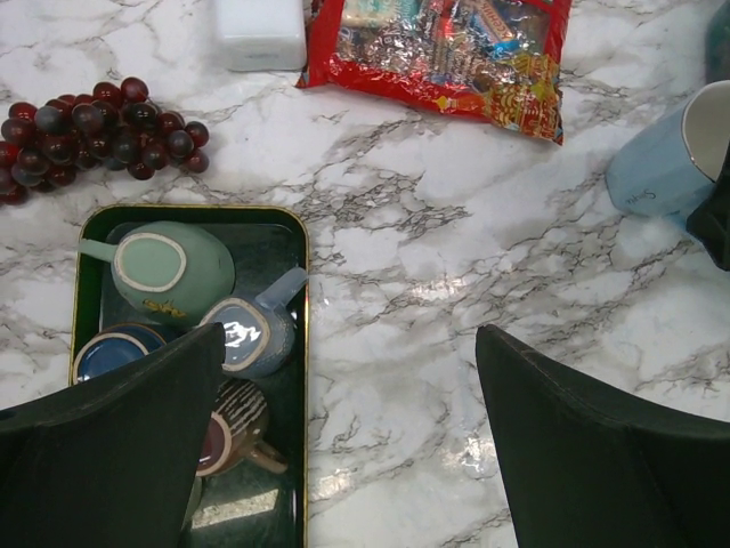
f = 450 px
In the camera frame (x forward, y right, z down), what are the coordinates of the snack packet if the origin is placed at the point where the gripper's fingertips meet? Use cm.
Answer:
24.7, 10.7, -21.5
